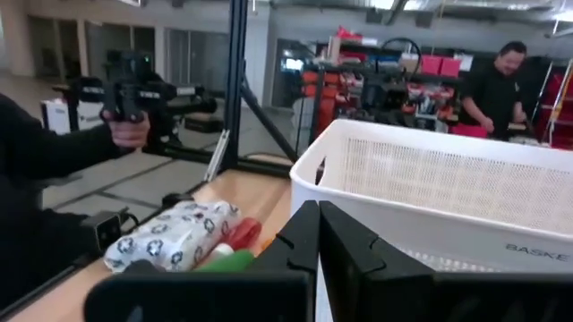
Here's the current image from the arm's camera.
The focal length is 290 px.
Which one is closer up, the surface at (456, 93) or the packet at (170, 234)? Use a full sentence.
Between the surface at (456, 93) and the packet at (170, 234), the one more in the foreground is the packet at (170, 234).
How far from the camera would you say the tub at (448, 179) is? Round it. Use a full sentence.
The image puts the tub at (448, 179) at a depth of 0.40 metres.
Guess how far the surface at (307, 110) is from the lens. Round it. Use a full sentence.
From the viewpoint of this photo, the surface at (307, 110) is 2.73 metres away.
Please report the distance between the lens and the surface at (426, 257). Round it. Use a full sentence.
The camera depth at the surface at (426, 257) is 0.17 metres.
Give the depth of the surface at (466, 227) relative to the camera. Round it. Use a full sentence.
The image puts the surface at (466, 227) at a depth of 0.16 metres.
